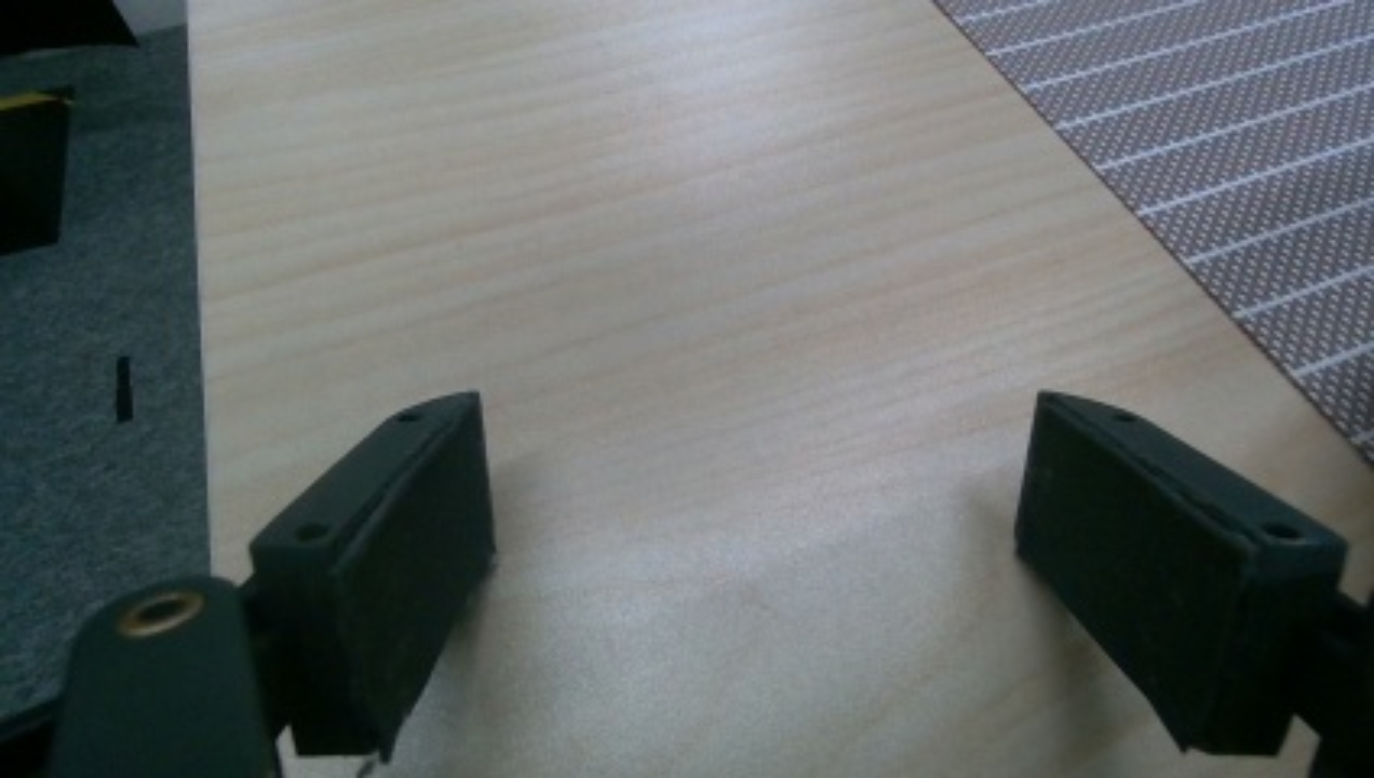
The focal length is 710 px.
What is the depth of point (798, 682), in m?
0.093
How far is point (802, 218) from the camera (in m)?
0.133
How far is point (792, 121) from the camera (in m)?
0.146
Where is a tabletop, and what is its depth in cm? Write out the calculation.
Location: (649, 244)
Opposite edges: (209, 389), (1294, 389)
Apparent size = 1294 - 209 = 1085 px
True size ≈ 18.0 cm
Depth = focal length × true size / apparent size = 710 × 18.0 / 1085 = 11.8 cm
